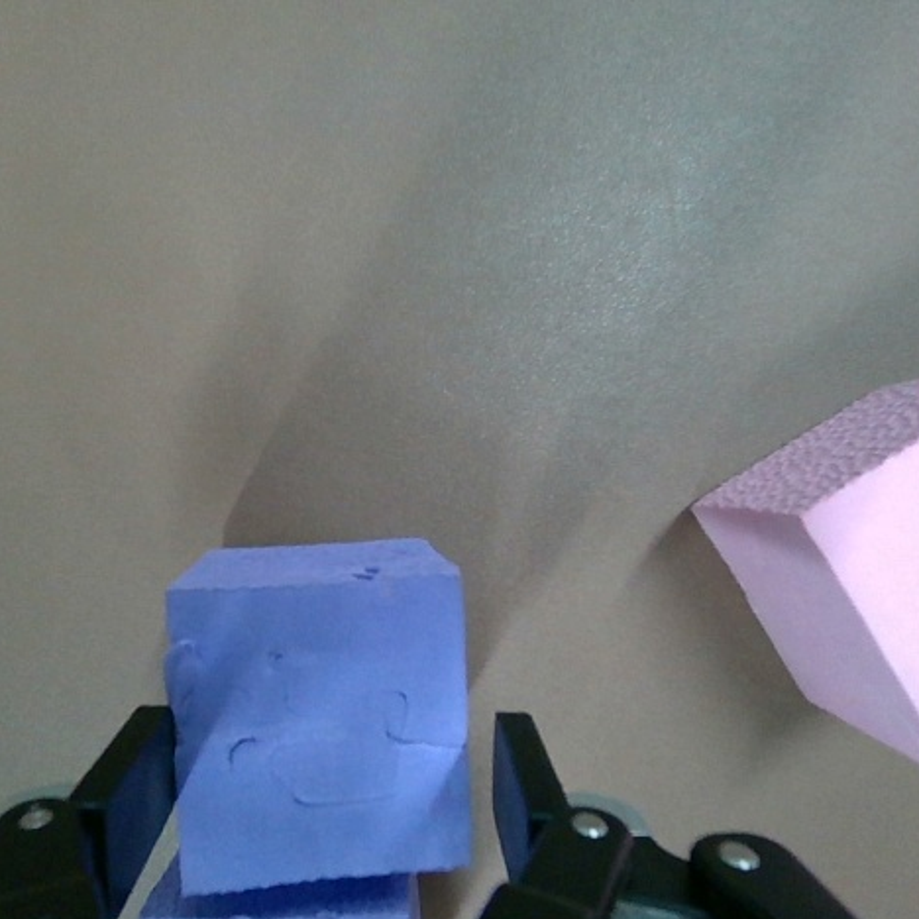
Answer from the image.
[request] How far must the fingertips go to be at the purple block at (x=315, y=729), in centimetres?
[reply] Close to 2.0 cm.
